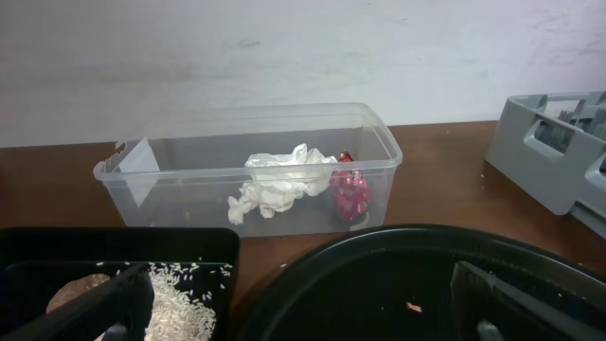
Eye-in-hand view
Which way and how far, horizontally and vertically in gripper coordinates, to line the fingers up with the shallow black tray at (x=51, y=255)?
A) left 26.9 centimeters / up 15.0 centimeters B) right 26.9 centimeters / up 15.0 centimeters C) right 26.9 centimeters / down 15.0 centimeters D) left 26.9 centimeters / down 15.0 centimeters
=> D) left 26.9 centimeters / down 15.0 centimeters
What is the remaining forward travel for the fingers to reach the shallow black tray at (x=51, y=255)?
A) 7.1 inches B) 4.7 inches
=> A) 7.1 inches
